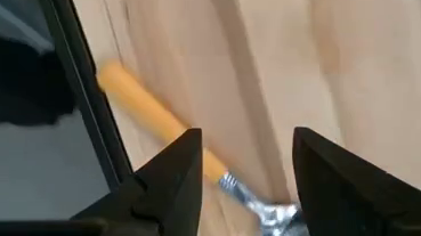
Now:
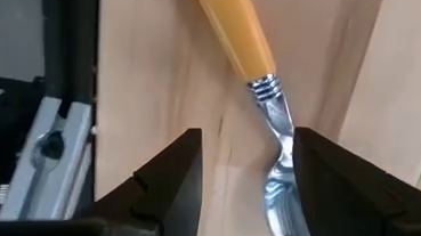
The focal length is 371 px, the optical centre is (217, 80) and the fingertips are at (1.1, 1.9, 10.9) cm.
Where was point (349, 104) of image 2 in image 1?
[285, 174]
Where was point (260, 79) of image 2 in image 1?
[223, 177]
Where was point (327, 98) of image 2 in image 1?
[270, 175]
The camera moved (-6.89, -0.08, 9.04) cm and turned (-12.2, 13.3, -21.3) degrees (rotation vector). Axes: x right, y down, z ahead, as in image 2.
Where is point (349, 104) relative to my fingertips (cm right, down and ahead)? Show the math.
Match in image 1: (285, 174)
Lens distortion: small
Without the rotation = (285, 174) rotated by (12.2, -13.3, 21.3) degrees = (176, 96)
Disparity in x = 176 − 349 = -173 px
Pixels from centre = 176 − 217 = -41 px
Depth = (focal length × move right − pixels from centre × move ahead) / disparity = (371 × (-6.89) − (-41) × 9.04) / (-173) = (-2556.19 − (-370.64)) / (-173) = -2185.55 / (-173) = 12.6 cm
Right of the camera = (x − centre x) × depth / focal length = (349 − 217) × 12.6 / 371 = 4.5 cm
Down from the camera = (y − centre y) × depth / focal length = (104 − 80) × 12.6 / 371 = 0.8 cm
Offset = (right, down, depth) − fingertips = (4.5, 0.8, 12.6) − (1.1, 1.9, 10.9) = (3.4, -1.1, 1.7) cm
Between the fingers? no
